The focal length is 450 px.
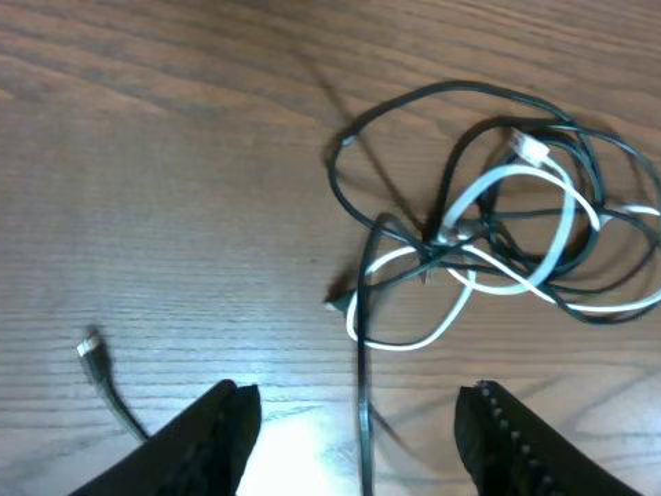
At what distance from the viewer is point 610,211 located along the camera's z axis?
0.338 meters

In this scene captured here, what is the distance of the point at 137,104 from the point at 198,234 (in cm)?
7.9

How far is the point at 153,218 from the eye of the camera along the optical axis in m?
0.262

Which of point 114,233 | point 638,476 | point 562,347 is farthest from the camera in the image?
point 638,476

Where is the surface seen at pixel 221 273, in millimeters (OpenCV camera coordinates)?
(-65, 15, 275)

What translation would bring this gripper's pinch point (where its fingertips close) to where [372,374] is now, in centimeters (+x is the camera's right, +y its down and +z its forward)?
(2.4, 5.3, 21.3)

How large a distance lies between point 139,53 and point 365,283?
0.188m

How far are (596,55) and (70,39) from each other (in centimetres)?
34.8

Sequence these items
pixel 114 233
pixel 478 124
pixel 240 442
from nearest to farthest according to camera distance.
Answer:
1. pixel 240 442
2. pixel 114 233
3. pixel 478 124

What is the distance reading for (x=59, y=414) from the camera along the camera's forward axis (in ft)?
0.861

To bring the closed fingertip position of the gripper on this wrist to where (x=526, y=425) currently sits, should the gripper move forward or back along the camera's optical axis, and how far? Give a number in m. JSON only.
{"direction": "back", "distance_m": 0.024}

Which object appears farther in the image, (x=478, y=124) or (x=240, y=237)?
(x=478, y=124)

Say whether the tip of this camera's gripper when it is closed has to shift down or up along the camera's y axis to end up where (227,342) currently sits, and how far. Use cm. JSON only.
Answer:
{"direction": "down", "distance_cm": 2.4}

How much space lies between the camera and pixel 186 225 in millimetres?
267

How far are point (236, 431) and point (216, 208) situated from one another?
193 mm

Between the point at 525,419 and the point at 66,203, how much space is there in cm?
25.5

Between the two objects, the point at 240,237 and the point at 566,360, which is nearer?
the point at 240,237

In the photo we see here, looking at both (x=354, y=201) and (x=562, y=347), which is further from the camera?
(x=562, y=347)

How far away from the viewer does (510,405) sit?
0.078 metres

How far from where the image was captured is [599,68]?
0.325 m

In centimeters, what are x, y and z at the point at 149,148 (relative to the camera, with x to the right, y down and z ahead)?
(-10.1, -5.6, 25.7)

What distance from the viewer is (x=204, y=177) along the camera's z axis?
26.6cm

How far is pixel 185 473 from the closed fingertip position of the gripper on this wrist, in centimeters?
3.8

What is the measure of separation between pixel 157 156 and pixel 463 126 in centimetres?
19.6

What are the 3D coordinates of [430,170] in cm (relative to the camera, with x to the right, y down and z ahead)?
(6.8, -5.3, 30.0)

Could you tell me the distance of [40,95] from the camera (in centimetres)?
24.1

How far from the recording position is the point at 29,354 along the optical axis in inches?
10.04
